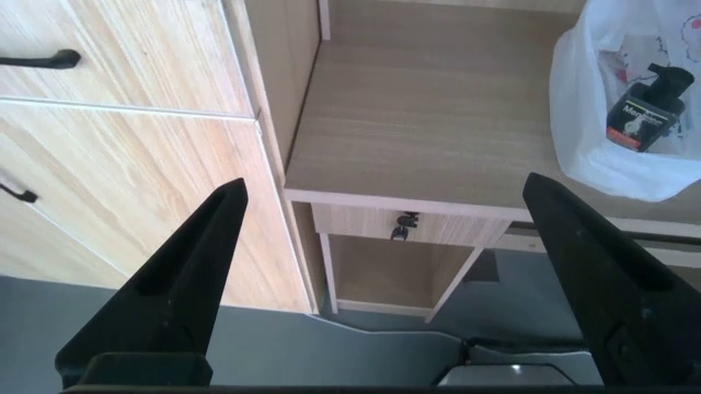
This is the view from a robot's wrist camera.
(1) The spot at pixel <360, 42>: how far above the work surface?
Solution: 0.0 cm
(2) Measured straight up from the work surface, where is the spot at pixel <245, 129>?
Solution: 9.0 cm
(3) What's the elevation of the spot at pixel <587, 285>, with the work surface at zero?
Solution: 28.3 cm
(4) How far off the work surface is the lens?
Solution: 37.5 cm
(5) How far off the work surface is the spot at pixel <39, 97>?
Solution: 11.2 cm
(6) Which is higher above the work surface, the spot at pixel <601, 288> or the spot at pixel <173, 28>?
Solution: the spot at pixel <601, 288>
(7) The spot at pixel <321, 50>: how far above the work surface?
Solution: 0.0 cm
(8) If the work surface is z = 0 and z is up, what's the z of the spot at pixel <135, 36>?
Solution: 19.2 cm
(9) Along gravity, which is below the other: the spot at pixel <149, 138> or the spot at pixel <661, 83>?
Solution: the spot at pixel <149, 138>
